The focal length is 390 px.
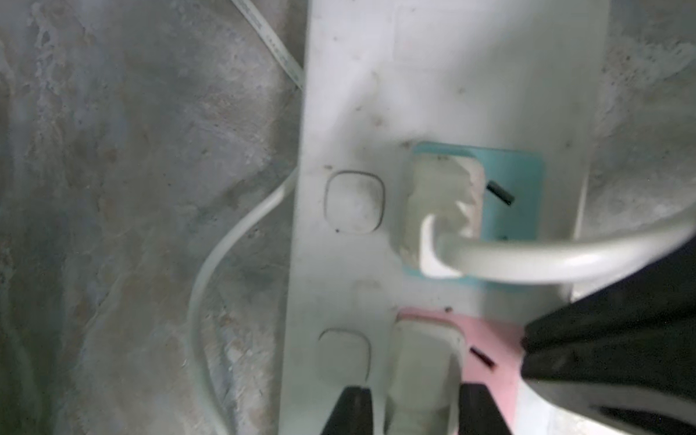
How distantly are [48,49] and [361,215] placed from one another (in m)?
0.138

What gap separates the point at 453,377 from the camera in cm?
9.6

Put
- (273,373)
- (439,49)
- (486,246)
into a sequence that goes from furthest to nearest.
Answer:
(273,373), (439,49), (486,246)

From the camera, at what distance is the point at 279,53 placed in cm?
13.6

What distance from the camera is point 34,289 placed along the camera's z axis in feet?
0.587

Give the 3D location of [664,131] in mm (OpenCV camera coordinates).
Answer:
(98, -25, 105)

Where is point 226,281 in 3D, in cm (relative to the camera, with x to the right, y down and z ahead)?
(-4.2, 2.1, 15.5)

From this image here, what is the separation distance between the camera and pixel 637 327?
0.062 metres

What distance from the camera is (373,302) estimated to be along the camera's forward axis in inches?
4.39

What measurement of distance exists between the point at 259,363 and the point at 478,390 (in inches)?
3.65

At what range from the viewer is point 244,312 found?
0.155 meters

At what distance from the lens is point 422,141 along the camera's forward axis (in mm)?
100

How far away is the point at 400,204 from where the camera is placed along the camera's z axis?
104 mm

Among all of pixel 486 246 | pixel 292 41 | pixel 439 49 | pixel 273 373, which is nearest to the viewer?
pixel 486 246

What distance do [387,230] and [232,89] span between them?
7.7 cm

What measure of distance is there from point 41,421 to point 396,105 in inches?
7.44

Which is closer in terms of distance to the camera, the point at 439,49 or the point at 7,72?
the point at 439,49

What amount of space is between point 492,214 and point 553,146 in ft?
0.073

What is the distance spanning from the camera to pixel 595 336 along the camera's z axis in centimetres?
6.9

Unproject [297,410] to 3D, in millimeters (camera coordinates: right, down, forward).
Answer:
(-13, 53, 127)

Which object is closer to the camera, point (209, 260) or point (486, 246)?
point (486, 246)

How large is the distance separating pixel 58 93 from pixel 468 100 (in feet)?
0.503
